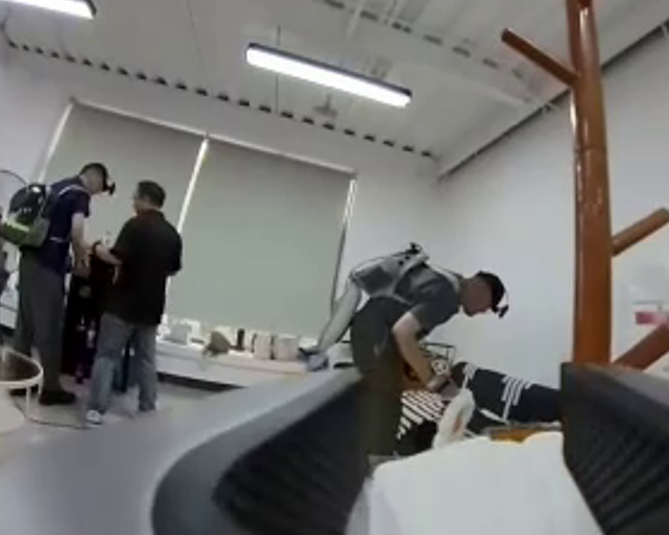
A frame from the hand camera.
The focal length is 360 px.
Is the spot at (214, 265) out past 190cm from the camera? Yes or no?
Yes.
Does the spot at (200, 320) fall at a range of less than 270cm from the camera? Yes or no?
No.
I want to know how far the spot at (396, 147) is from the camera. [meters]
4.100m.
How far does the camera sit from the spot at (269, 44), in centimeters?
266.7cm.
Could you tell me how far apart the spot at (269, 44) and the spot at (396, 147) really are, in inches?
77.4in.
